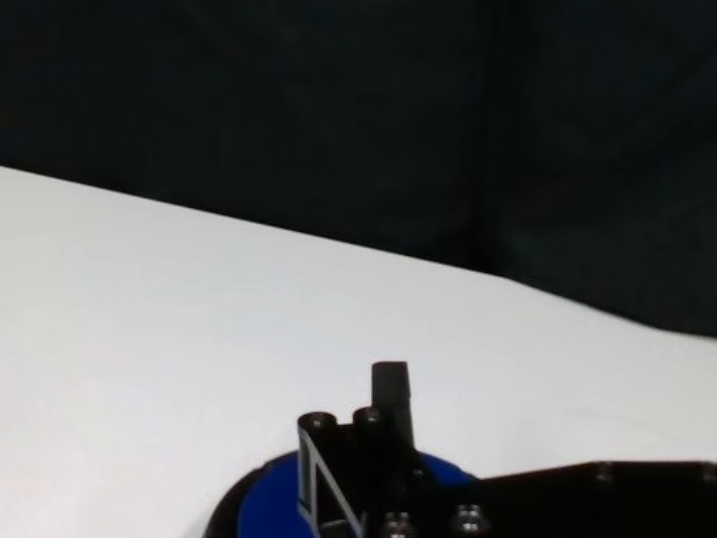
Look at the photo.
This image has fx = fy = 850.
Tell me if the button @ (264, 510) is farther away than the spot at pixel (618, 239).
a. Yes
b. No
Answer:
b
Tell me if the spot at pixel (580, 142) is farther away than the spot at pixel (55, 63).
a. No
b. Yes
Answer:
a
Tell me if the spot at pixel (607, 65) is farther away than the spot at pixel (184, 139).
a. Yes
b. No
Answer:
b
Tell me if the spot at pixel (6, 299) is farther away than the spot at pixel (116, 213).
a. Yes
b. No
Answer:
b
